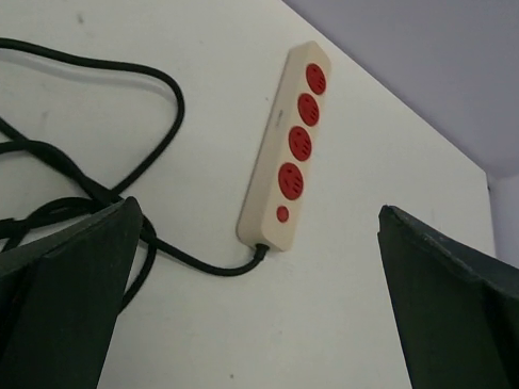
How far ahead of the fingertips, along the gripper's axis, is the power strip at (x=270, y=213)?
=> approximately 12.1 cm
